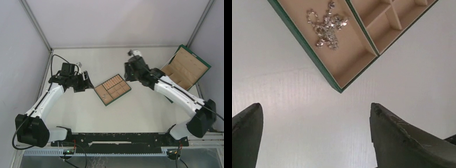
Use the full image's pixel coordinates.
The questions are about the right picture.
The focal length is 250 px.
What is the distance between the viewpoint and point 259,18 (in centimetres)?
24.4

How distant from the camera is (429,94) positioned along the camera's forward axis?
1.472ft

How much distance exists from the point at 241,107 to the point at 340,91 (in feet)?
0.388

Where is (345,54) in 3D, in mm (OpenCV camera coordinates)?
(1, -37, 314)

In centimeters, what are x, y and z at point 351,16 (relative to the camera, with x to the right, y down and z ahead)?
(0.7, -7.8, 28.7)

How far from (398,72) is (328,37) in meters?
0.142

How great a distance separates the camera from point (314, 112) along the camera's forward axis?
0.325 meters

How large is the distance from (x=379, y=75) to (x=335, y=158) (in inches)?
5.58

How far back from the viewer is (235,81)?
253 mm

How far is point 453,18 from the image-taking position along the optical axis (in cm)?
41.0

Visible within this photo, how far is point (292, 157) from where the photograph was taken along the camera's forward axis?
332 mm

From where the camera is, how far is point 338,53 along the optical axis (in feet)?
1.009

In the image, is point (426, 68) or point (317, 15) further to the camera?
point (426, 68)

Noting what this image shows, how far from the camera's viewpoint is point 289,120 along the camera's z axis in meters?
0.308

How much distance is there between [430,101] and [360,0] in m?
0.247

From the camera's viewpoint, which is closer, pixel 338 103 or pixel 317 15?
pixel 317 15

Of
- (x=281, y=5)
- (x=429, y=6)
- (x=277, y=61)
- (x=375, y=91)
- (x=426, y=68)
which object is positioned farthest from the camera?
(x=426, y=68)
